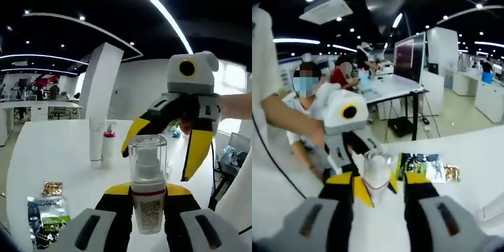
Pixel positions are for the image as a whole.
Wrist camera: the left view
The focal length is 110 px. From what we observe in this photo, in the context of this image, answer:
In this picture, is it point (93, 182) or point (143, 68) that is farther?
point (143, 68)

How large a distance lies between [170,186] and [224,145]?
2.451m

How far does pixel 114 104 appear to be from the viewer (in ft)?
12.484

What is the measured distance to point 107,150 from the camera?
0.390 metres

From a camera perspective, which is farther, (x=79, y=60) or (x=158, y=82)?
(x=79, y=60)

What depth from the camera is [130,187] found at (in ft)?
0.308

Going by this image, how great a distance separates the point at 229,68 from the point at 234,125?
4.600 feet

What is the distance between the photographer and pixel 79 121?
1020 millimetres

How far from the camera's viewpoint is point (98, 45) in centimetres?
283.6

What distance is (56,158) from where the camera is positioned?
0.367 metres

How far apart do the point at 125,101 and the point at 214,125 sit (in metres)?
3.500

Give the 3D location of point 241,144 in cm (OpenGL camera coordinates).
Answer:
(183.5, -26.6, -103.7)

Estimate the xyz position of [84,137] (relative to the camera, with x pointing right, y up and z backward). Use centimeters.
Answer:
(-25.5, -6.7, -63.7)

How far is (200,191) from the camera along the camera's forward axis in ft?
0.918

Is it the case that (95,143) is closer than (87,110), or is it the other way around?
(95,143)

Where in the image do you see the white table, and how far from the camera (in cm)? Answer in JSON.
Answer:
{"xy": [52, 152], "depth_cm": 40.0}

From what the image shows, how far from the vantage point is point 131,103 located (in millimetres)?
3336

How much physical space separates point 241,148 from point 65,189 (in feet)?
7.050
